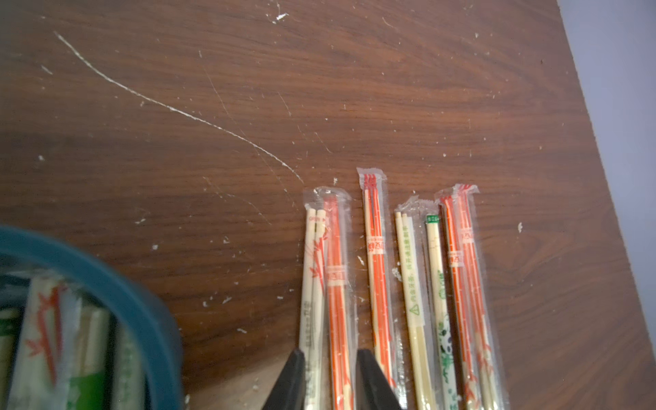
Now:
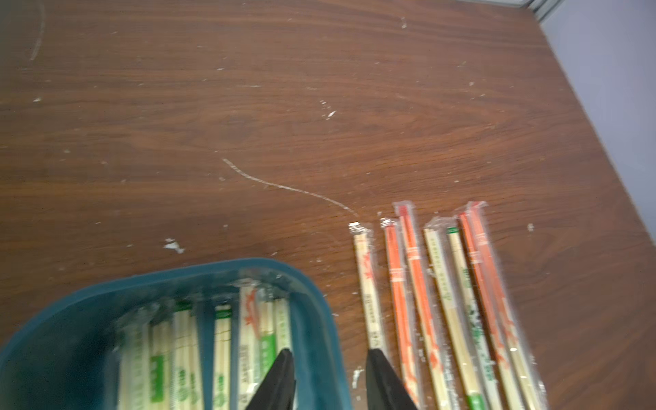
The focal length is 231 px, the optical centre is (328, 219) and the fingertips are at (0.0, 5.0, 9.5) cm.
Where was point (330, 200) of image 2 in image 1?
[259, 148]
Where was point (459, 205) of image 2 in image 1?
[443, 187]
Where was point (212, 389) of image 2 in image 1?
out of view
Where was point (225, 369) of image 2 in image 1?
out of view
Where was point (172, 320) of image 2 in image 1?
out of view
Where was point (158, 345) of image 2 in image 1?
out of view
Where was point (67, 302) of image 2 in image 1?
out of view
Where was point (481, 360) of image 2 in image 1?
[447, 397]
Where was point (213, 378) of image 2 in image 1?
out of view
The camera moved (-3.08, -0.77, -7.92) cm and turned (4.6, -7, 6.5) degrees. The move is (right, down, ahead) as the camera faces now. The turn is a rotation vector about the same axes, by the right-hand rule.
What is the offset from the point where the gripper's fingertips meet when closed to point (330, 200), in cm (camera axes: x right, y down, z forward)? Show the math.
Match in image 1: (259, 148)
Lens distortion: small
With the camera's turn undone = (259, 148) rotated by (-4.6, 7, -6.5) degrees = (284, 176)
Shift in x = 284 - 330 = -46 px
Pixels from centre = 284 - 328 = -44 px
Depth = (focal length * move right - pixels from centre * move ahead) / shift = (231 * (-3.08) - (-44) * (-7.92)) / (-46) = (-711.48 - 348.48) / (-46) = -1059.96 / (-46) = 23.0 cm
Right of the camera = (x - centre x) * depth / focal length = (330 - 328) * 23.0 / 231 = 0.2 cm
Down from the camera = (y - centre y) * depth / focal length = (200 - 219) * 23.0 / 231 = -1.9 cm
Offset = (right, down, depth) - fingertips = (0.2, -1.9, 23.0) - (0.0, 5.0, 9.5) = (0.2, -6.9, 13.5) cm
Between the fingers? no
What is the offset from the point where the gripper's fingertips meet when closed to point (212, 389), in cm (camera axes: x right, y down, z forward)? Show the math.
Match in image 1: out of view, so can't triangulate
Depth ~ 16.1 cm
Right of the camera ~ -8.2 cm
Down from the camera ~ 11.1 cm
Offset = (right, down, depth) - fingertips = (-8.2, 11.1, 16.1) - (0.0, 5.0, 9.5) = (-8.2, 6.1, 6.6) cm
Between the fingers? no
